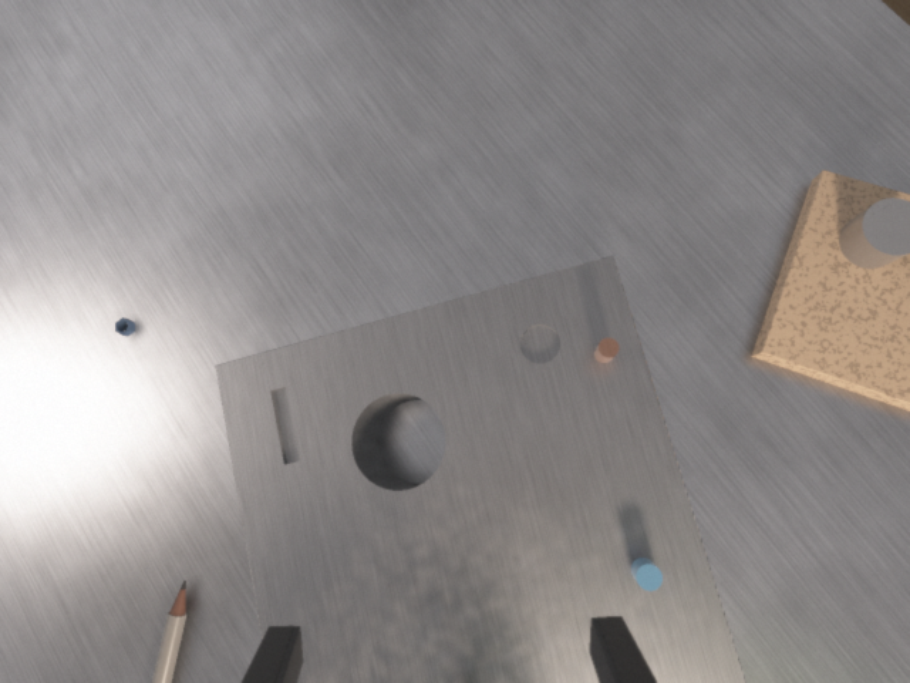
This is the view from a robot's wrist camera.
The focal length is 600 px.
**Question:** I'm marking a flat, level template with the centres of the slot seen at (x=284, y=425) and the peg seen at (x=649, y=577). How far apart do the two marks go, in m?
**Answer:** 0.178 m

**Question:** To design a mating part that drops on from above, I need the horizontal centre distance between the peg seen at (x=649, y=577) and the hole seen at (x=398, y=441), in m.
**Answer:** 0.123 m

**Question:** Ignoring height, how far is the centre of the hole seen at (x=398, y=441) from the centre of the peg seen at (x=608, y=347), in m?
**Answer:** 0.105 m

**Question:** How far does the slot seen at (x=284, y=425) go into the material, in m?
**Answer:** 0.004 m

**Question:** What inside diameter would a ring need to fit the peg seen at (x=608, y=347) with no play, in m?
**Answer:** 0.009 m

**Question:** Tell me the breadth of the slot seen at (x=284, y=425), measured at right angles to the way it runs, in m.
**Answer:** 0.008 m

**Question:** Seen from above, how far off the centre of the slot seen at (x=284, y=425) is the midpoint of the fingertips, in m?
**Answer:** 0.114 m

